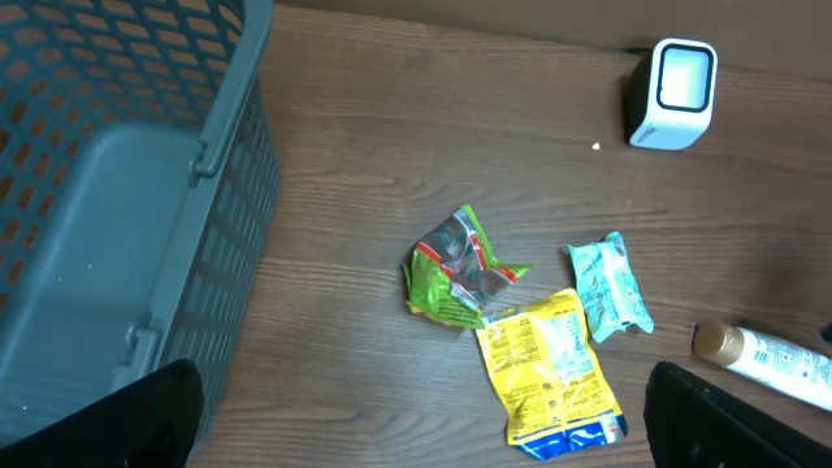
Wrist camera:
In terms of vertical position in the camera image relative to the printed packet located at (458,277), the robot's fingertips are further down.
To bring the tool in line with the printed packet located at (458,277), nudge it right.
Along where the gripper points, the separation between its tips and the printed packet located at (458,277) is 33.3 cm.
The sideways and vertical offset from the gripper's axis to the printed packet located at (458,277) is 4.4 cm to the right and 17.8 cm down.
